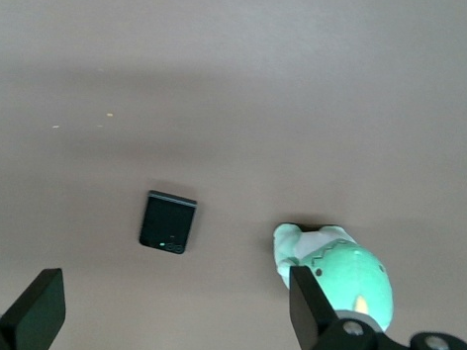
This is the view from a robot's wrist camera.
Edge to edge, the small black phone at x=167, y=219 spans 2.7 inches.
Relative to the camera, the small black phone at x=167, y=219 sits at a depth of 22.0 inches.
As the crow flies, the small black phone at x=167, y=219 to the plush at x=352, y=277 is 10.4 inches.
